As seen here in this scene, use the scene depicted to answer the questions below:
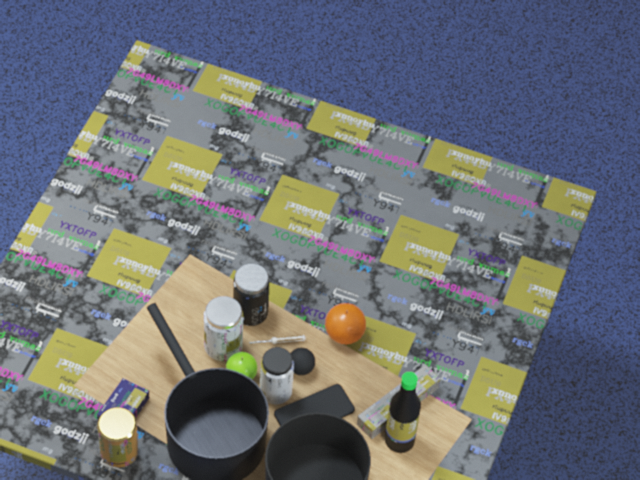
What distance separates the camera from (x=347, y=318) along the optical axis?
376.4 cm

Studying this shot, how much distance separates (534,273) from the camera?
12.938 feet

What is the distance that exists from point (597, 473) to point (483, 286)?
827 millimetres

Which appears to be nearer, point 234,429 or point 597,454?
point 234,429

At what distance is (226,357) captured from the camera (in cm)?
376.4

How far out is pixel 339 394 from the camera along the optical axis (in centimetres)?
373.8

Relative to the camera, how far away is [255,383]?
361.9 cm

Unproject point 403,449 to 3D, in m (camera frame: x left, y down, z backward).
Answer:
(-0.163, 0.410, -3.664)

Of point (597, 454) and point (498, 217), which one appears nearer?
point (498, 217)

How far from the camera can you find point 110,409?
3578 mm

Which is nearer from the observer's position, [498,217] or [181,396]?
[181,396]

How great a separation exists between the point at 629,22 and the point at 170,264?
6.627 ft

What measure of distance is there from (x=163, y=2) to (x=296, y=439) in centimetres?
205.4

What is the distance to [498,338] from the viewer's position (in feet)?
12.61

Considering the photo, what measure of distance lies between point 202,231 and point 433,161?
54.0 centimetres

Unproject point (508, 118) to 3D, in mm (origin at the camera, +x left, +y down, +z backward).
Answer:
(-519, -335, -5157)

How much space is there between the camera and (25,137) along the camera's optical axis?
5041 millimetres
